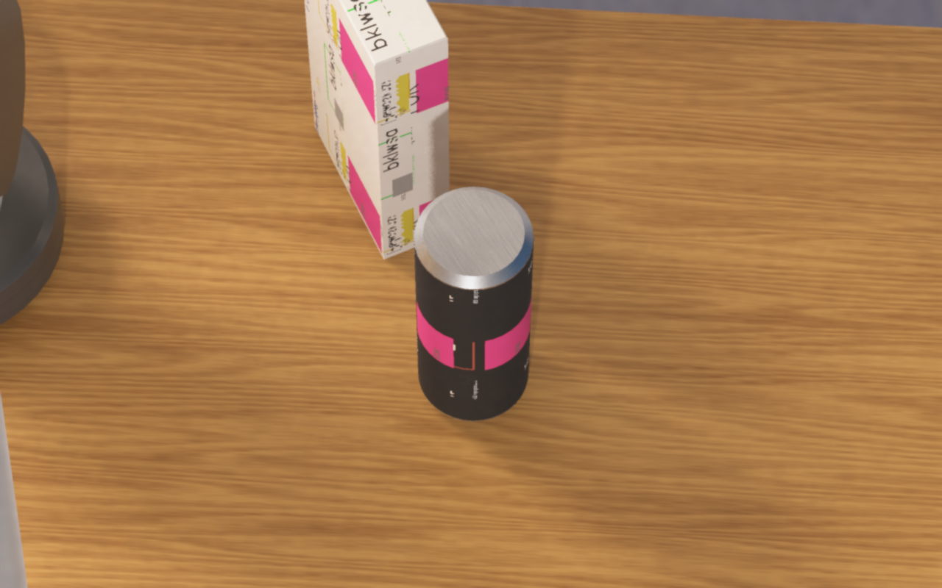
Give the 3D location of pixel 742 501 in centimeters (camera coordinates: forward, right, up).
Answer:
(138.4, 12.8, -9.8)

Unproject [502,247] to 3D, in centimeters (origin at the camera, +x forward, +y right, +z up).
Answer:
(129.7, 1.4, 2.1)

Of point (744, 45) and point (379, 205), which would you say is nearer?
point (379, 205)

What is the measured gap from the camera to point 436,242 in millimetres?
1298

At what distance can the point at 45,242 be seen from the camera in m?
1.417

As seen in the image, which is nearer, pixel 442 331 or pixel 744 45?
pixel 442 331

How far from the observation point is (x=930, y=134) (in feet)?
4.878

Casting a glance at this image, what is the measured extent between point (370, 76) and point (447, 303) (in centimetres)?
10.8

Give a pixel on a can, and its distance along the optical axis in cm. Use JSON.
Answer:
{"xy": [473, 302], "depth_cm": 130.1}

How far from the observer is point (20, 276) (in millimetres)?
1408

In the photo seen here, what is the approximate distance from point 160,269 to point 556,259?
195 mm

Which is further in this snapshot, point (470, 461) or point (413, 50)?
point (470, 461)

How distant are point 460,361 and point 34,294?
0.225 meters

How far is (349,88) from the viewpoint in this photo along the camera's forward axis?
1.373 metres

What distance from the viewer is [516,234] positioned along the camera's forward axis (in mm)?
1300

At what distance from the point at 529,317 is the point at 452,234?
0.074 metres

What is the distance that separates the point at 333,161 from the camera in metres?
1.477

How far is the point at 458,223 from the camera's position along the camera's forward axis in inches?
51.31
